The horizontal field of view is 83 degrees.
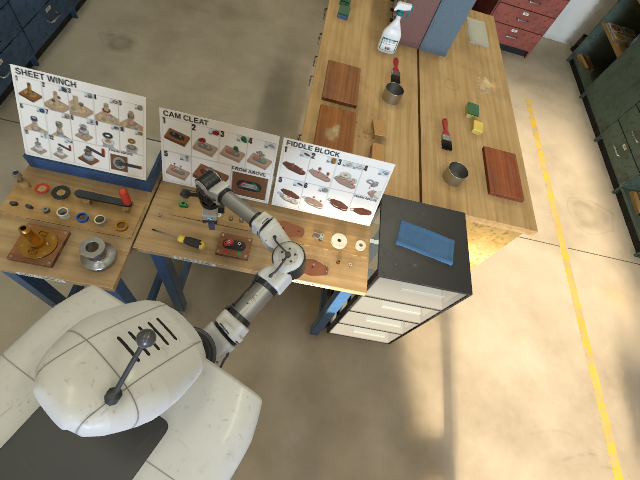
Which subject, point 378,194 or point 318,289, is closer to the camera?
point 378,194

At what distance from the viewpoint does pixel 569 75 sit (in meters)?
4.072

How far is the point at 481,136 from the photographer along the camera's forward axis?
1.926 metres

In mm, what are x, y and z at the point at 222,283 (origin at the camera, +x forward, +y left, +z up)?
(2140, 574, -256)

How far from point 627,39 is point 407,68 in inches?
127.39

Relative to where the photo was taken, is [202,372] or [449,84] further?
[449,84]

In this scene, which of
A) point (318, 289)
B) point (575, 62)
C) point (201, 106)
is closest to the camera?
point (318, 289)

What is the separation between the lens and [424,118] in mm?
1899

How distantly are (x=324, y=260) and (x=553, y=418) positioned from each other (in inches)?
72.68

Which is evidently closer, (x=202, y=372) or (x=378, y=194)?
(x=202, y=372)

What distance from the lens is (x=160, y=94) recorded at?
2722 mm

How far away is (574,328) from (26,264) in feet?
10.019

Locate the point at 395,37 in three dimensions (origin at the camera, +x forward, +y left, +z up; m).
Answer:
(2.014, -0.418, 1.121)

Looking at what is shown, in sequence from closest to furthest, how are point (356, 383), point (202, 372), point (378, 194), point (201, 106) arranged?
point (202, 372) → point (378, 194) → point (356, 383) → point (201, 106)

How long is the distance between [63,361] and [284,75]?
10.071 ft

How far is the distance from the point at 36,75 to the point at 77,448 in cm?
118.3

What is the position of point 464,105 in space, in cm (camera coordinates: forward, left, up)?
(202.2, -80.3, 74.8)

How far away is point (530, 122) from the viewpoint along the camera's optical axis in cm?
350.8

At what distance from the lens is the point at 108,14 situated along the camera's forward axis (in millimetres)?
3011

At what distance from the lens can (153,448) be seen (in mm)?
567

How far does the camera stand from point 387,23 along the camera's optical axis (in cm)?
225.1

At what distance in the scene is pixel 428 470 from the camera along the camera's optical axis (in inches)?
74.68

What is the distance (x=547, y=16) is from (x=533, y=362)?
3423mm
